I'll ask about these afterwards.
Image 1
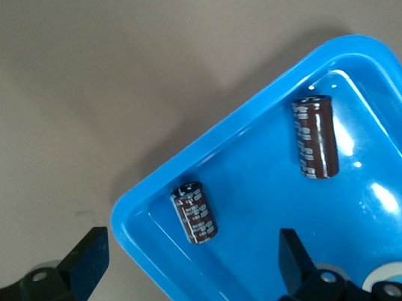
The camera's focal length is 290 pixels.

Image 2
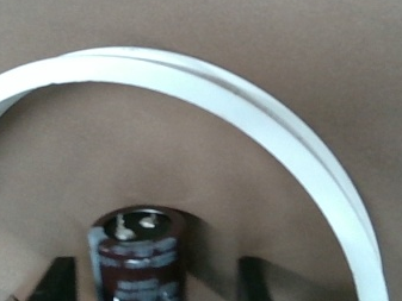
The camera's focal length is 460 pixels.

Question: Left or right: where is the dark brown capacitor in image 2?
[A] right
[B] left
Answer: [B] left

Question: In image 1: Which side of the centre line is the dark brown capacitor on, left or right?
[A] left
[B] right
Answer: [B] right

